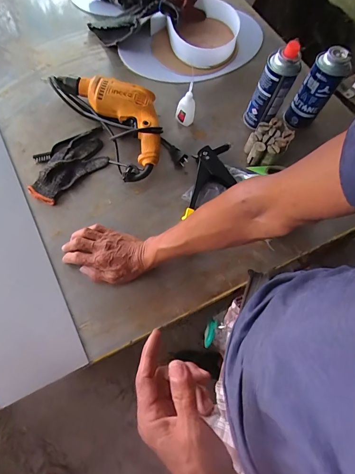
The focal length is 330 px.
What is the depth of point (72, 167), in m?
0.69
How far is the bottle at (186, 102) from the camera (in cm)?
74.2
